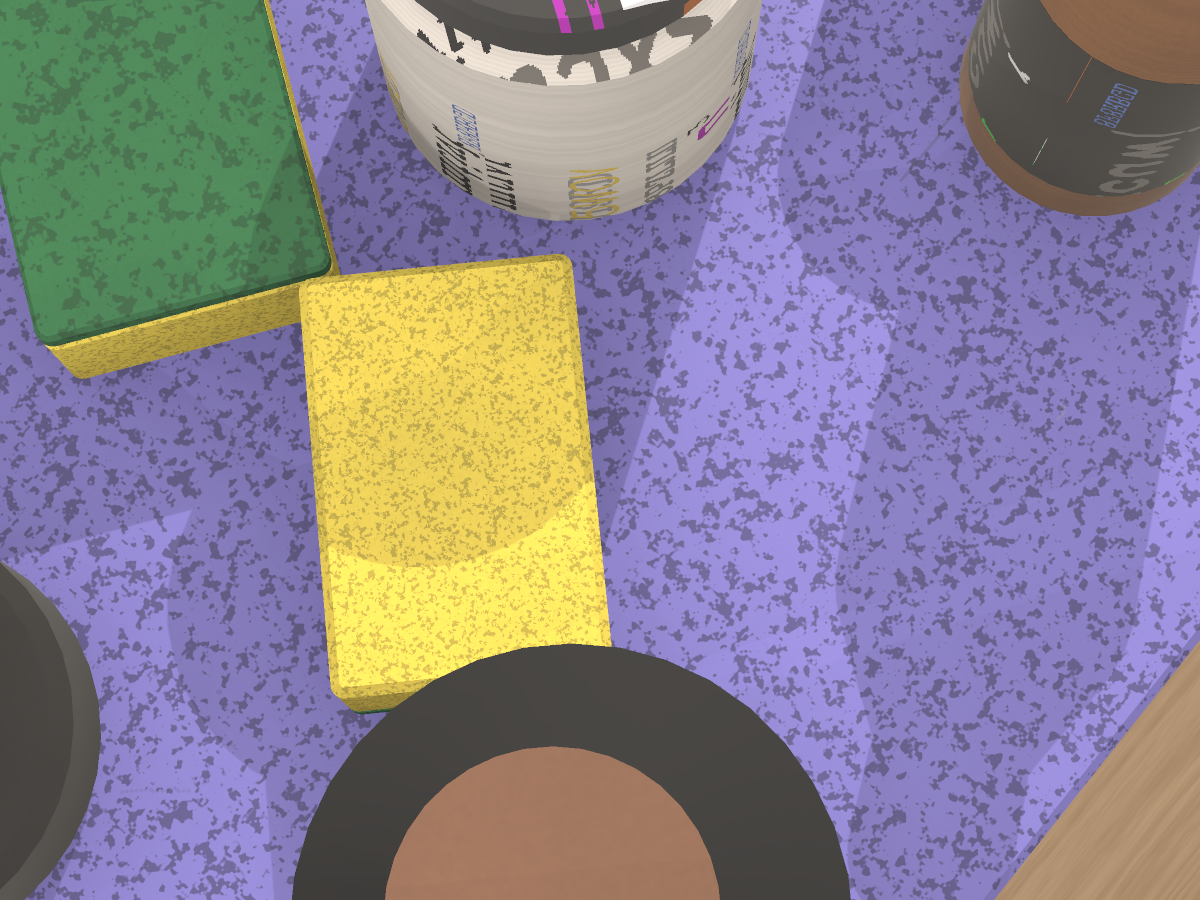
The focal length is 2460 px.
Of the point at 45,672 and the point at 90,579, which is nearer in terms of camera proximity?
the point at 45,672

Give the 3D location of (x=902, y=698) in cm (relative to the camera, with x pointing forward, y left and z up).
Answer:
(52.3, -6.4, -5.3)

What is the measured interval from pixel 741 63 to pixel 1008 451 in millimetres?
104

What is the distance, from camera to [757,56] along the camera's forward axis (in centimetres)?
55.1

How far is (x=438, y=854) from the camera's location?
0.720 feet

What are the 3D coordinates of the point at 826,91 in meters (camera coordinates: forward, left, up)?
(0.549, -0.051, 0.080)

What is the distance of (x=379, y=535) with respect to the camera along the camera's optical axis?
1.612 ft

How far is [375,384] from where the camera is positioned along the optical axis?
497 millimetres

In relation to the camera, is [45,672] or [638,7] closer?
[638,7]

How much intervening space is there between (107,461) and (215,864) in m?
0.09

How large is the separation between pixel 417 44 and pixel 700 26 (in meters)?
0.05

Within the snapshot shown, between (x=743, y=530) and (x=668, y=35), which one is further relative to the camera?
(x=743, y=530)

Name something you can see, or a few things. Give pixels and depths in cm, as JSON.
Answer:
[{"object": "sponge", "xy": [449, 470], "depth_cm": 49.4}]

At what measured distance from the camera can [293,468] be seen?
533 mm

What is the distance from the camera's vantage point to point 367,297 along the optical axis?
501 mm

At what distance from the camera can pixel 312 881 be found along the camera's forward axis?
32.4 cm

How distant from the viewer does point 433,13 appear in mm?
447

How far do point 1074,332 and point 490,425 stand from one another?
135 millimetres
